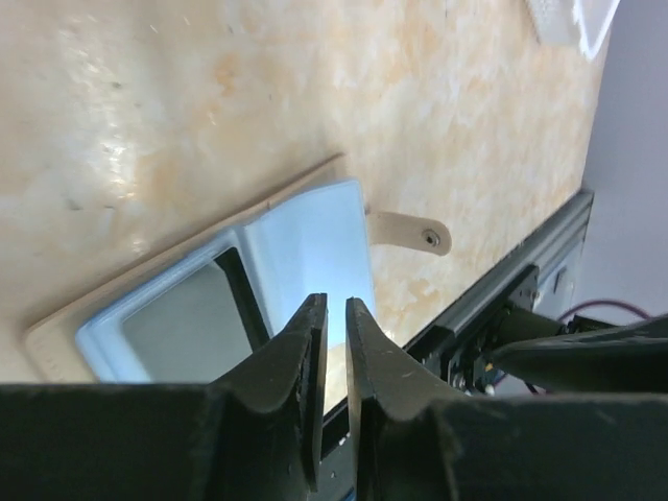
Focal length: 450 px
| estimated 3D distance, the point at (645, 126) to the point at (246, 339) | 59.0 centimetres. |
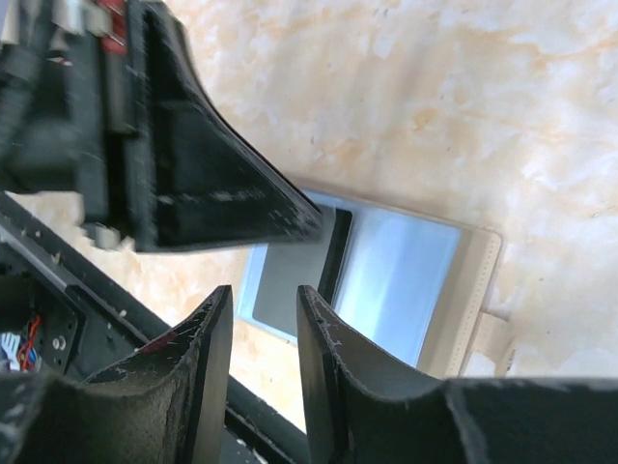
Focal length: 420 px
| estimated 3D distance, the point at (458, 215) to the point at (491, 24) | 10.3 centimetres. |
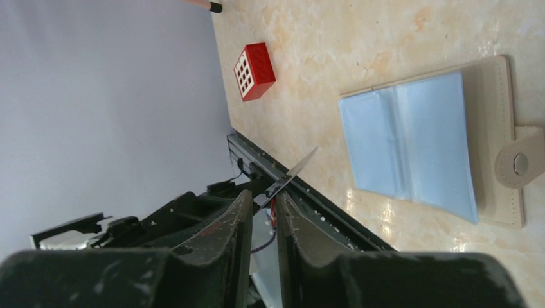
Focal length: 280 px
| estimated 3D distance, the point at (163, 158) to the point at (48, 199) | 28.6 centimetres. |
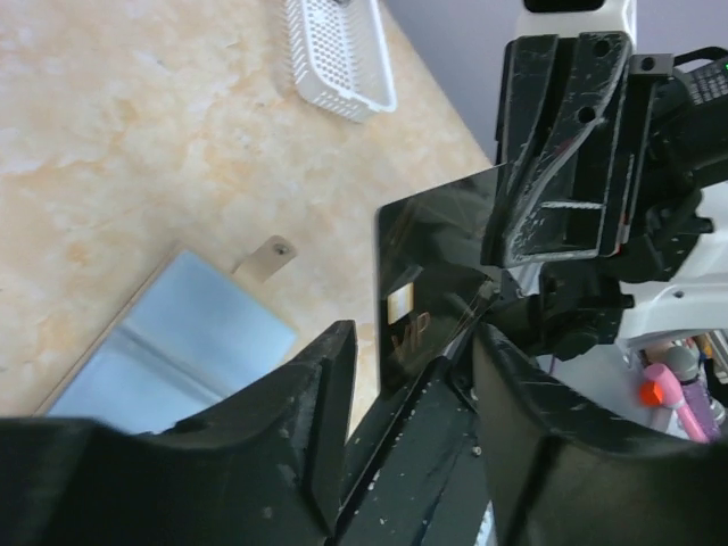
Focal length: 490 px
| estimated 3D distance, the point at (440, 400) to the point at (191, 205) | 26.5 centimetres. |
